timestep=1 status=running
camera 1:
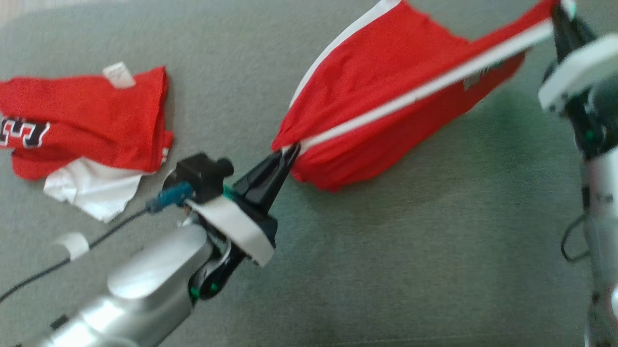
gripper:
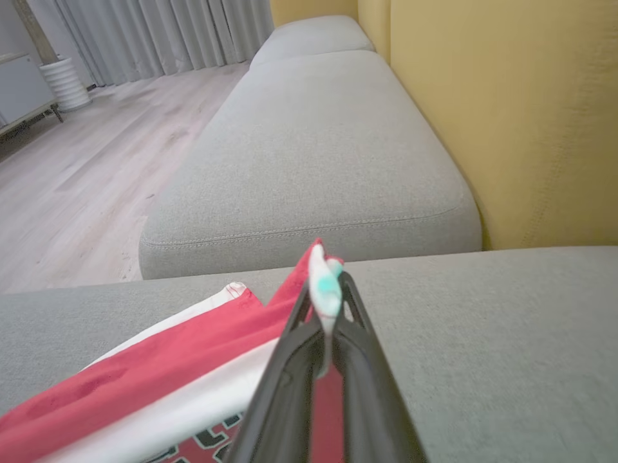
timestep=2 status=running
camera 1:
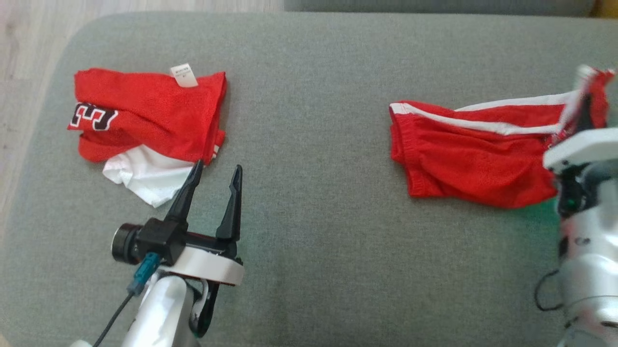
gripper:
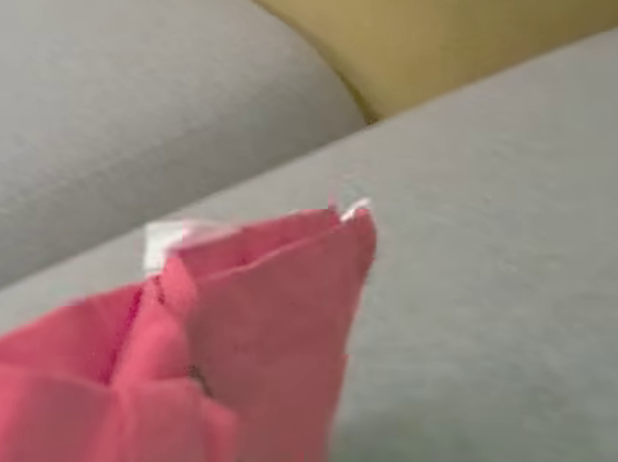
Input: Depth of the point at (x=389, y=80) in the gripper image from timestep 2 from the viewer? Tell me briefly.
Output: Around 51.5 centimetres.
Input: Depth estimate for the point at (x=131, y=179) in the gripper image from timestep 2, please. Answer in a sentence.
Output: It's about 44.8 centimetres away.
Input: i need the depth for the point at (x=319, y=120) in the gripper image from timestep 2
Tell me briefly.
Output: Around 50.1 centimetres.
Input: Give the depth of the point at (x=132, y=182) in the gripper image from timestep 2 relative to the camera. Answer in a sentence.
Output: That's 44.8 centimetres.
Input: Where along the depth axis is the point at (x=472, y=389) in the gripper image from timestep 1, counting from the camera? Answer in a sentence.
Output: It's about 21.3 centimetres away.
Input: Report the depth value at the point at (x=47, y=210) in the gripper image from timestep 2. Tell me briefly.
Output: Approximately 43.2 centimetres.
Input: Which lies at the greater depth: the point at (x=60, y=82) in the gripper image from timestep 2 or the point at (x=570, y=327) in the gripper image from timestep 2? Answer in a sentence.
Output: The farther one is the point at (x=60, y=82) in the gripper image from timestep 2.
